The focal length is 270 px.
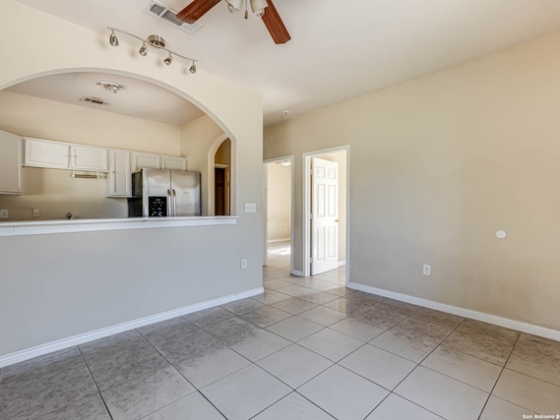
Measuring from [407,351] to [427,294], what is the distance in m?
1.19

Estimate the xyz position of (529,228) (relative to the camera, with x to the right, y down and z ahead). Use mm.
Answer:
(2329, 173, 2397)

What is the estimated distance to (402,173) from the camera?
129 inches

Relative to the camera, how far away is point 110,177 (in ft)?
14.4

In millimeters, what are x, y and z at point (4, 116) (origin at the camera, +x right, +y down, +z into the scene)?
(-3613, -1232, 3720)

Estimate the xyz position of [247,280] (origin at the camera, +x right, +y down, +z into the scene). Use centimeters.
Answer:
(-42, 92, 354)

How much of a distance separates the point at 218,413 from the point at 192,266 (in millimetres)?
1743

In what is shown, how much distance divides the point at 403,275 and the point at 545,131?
201cm

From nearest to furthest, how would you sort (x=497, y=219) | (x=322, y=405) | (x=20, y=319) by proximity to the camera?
(x=322, y=405), (x=20, y=319), (x=497, y=219)

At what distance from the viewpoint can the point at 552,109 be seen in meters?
2.26

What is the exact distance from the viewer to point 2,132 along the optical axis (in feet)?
11.0

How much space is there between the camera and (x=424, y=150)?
10.1ft

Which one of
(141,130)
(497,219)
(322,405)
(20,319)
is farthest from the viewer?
(141,130)

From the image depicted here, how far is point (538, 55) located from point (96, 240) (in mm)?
4315

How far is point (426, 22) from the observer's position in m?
2.13

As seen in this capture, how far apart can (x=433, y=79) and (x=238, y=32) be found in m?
2.19

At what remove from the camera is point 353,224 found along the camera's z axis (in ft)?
12.5

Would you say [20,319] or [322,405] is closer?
[322,405]

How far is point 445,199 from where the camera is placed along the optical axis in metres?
2.92

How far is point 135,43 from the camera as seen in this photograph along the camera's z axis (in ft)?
8.41

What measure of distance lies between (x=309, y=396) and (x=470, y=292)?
85.0 inches

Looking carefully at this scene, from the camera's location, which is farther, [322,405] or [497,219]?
[497,219]

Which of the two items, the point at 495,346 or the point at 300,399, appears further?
the point at 495,346
